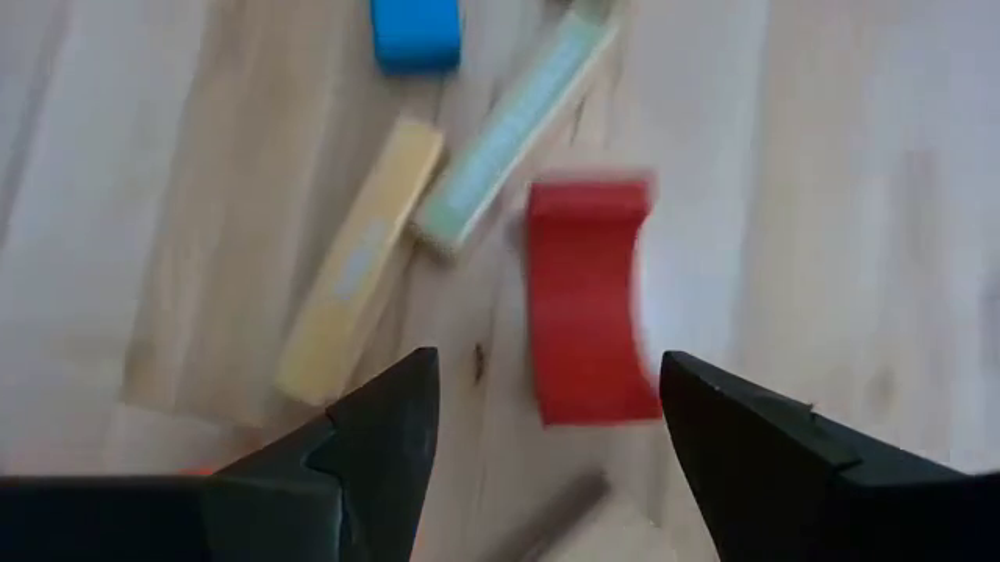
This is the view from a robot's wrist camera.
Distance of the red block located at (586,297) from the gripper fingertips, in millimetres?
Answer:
It measures 32 millimetres.
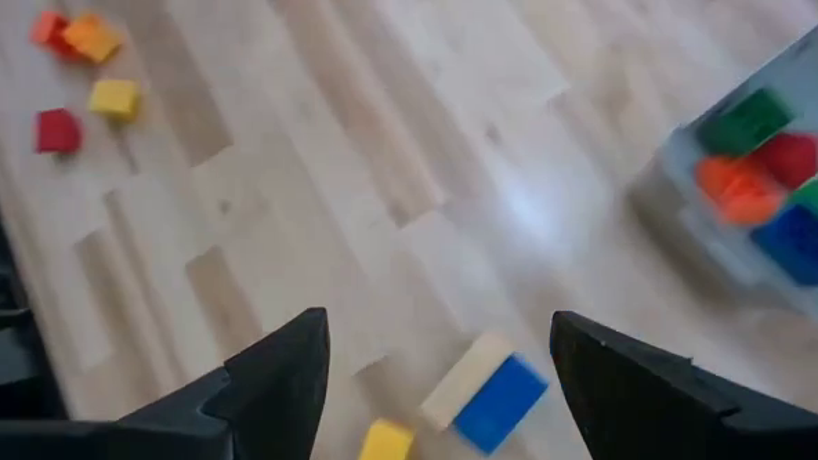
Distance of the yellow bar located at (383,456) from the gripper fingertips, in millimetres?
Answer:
It measures 231 millimetres.
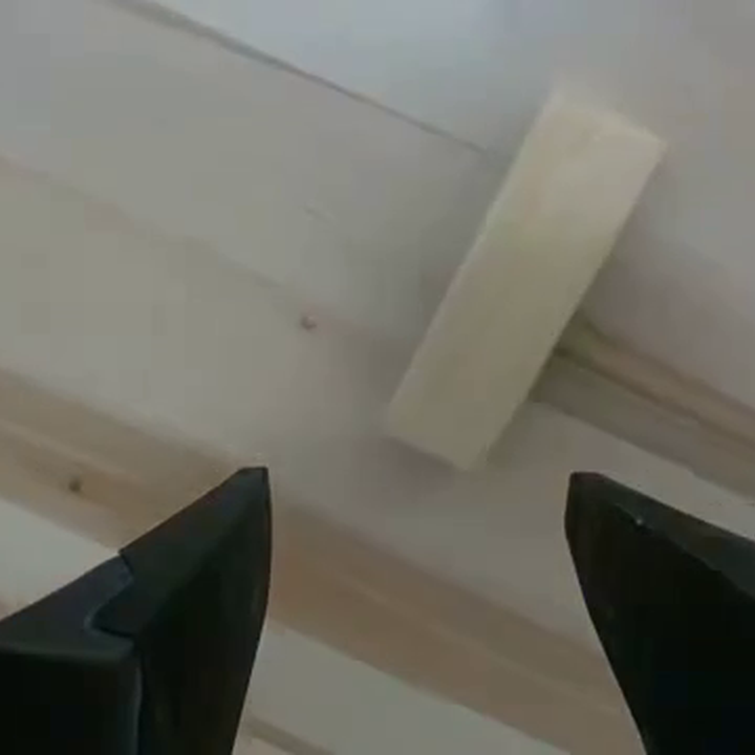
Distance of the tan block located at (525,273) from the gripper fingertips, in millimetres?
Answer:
It measures 64 millimetres.
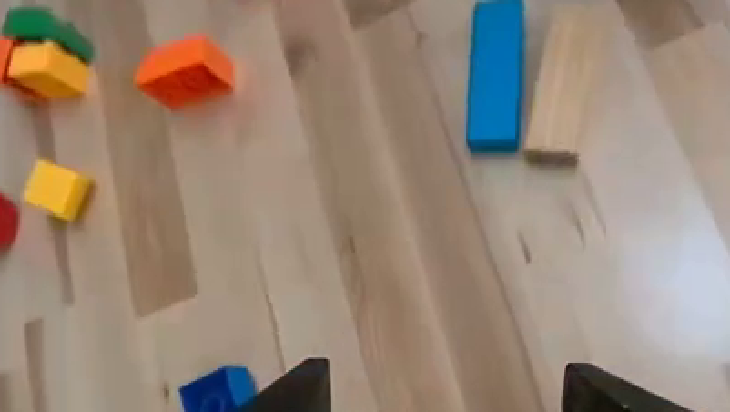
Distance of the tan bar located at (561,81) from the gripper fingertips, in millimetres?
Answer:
It measures 226 millimetres.
